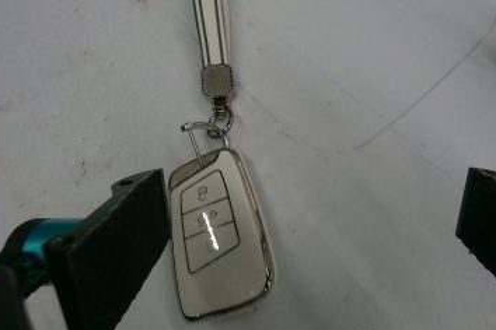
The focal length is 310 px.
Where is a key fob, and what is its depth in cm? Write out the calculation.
Position in the image: (223, 259)
Edges: (196, 159), (233, 310)
Apparent size = sqrt((233 - 196)^2 + (310 - 159)^2) = 155 px
True size: about 6.4 cm
Depth = focal length * true size / apparent size = 310 * 6.4 / 155 = 12.8 cm
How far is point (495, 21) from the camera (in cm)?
16.7
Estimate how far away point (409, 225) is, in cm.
13.2
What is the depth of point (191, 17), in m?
0.183
